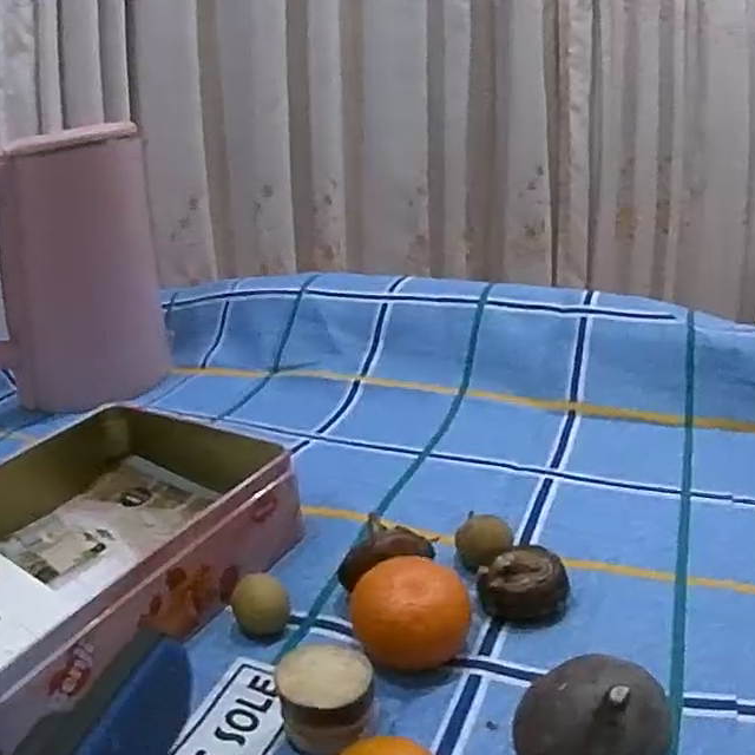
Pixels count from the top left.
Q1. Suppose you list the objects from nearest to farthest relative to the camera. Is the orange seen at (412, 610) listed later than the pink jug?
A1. no

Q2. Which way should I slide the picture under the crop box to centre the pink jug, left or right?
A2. right

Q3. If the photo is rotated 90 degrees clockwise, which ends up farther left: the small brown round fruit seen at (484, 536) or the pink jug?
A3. the small brown round fruit

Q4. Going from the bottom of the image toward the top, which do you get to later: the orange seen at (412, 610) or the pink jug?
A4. the pink jug

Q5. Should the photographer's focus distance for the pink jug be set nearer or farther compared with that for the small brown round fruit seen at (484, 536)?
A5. farther

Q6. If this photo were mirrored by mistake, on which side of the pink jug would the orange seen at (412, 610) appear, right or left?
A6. left

